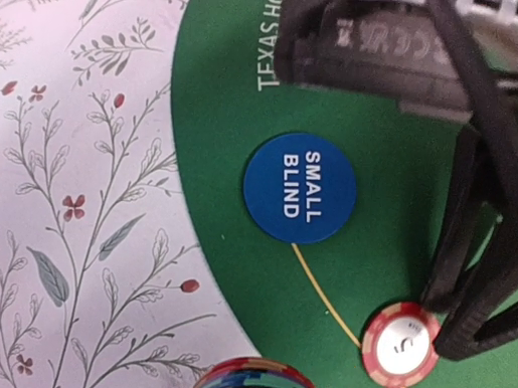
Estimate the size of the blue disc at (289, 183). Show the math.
Real size ≈ 4.8 cm
Endpoints: (249, 163), (350, 214)
Size in pixels = sqrt((350 - 249)^2 + (214 - 163)^2) = 113 px
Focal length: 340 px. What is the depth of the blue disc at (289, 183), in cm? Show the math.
Distance = focal length * real size / size in pixels = 340 * 4.8 / 113 = 14.4 cm
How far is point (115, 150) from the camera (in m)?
0.152
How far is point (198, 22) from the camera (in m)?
0.157
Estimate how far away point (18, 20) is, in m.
0.162
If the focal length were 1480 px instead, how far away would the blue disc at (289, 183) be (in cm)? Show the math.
Distance = focal length * real size / size in pixels = 1480 * 4.8 / 113 = 62.9 cm
